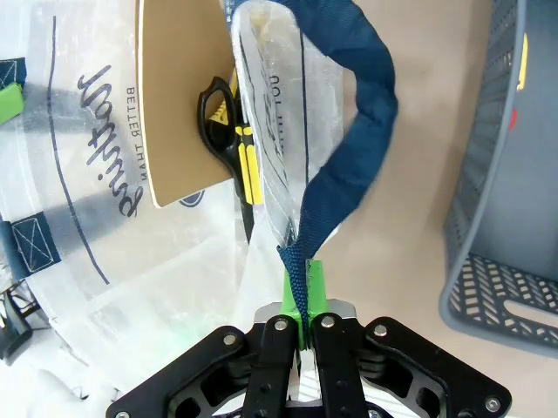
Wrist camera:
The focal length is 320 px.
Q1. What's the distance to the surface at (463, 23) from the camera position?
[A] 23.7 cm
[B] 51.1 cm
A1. [A]

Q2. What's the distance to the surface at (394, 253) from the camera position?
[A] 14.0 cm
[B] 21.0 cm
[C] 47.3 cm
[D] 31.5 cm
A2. [D]

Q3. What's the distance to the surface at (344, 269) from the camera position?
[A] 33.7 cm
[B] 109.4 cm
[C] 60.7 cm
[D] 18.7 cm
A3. [A]

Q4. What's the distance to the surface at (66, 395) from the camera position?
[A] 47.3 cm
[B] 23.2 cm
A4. [A]

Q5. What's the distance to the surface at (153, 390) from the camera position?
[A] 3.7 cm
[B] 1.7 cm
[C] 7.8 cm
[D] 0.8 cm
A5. [C]

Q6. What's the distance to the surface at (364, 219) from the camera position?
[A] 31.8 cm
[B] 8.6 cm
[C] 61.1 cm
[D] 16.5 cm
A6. [A]

